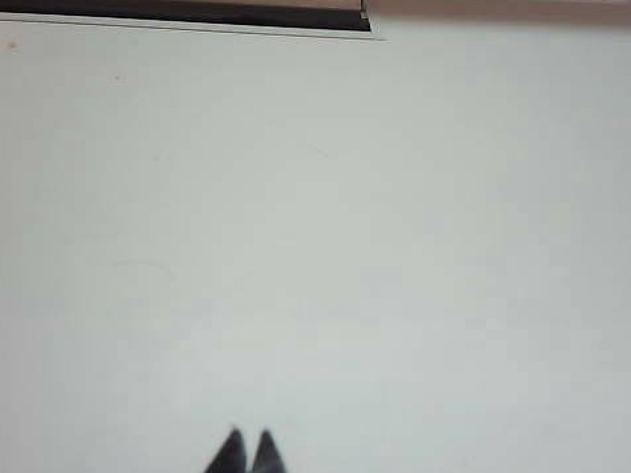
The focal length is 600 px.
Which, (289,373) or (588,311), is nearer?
(289,373)

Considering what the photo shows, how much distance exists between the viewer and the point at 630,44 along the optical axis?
55.0 centimetres

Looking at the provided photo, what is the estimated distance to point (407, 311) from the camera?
0.913 ft

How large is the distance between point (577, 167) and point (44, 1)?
18.95 inches

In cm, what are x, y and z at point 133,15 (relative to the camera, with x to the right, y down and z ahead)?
(-16.5, -20.1, 53.7)

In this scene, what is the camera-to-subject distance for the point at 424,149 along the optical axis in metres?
0.388

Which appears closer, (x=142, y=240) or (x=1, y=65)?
(x=142, y=240)

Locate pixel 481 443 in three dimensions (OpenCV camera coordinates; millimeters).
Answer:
(62, 78, 229)

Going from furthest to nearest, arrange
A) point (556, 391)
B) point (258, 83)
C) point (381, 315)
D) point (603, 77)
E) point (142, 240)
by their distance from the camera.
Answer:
1. point (603, 77)
2. point (258, 83)
3. point (142, 240)
4. point (381, 315)
5. point (556, 391)

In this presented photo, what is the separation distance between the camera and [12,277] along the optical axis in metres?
0.279

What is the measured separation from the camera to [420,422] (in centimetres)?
23.4

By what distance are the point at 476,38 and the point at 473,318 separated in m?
0.348

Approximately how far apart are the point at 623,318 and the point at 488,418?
0.313 feet

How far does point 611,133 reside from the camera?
1.374 ft

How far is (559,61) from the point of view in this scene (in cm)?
51.0

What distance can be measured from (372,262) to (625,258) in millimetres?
134

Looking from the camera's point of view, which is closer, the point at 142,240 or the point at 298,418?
the point at 298,418

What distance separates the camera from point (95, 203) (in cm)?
32.5

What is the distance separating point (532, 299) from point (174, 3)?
44.8 centimetres

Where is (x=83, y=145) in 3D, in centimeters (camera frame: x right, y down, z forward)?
(-14.4, -5.6, 36.8)

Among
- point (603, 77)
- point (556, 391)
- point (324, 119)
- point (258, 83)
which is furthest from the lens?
point (603, 77)

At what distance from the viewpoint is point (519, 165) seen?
0.381 metres

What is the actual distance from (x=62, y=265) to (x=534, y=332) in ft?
0.729
